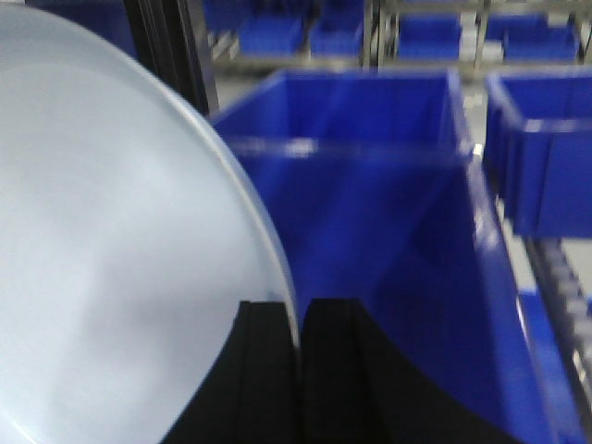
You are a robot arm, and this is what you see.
* **pixel (x=137, y=322)–pixel (x=158, y=213) distance (centimeters):** 3.9
* **point-to-point distance pixel (x=291, y=380)–the pale blue-white plate at pixel (x=112, y=240) (centimeters):** 9.0
* **depth reading for the pale blue-white plate at pixel (x=112, y=240) (centimeters):** 15.0
* **straight-line distance pixel (x=269, y=388) to pixel (x=282, y=241) (centimeters):** 44.6
* **pixel (x=237, y=216) distance from lens (centimeters):** 13.3
* **farther object (pixel (x=145, y=189) | pixel (x=291, y=380)):** pixel (x=145, y=189)
* **pixel (x=269, y=388) distance from viewpoint (centimeters):** 8.2
* **farther one between pixel (x=158, y=213) and pixel (x=282, y=241):** pixel (x=282, y=241)
